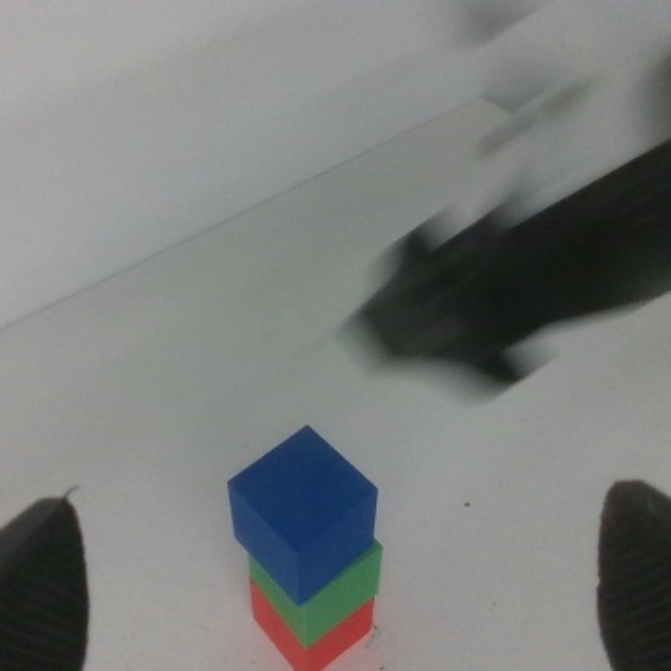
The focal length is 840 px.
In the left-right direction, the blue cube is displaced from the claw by 1cm to the left.
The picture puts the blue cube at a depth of 40cm.
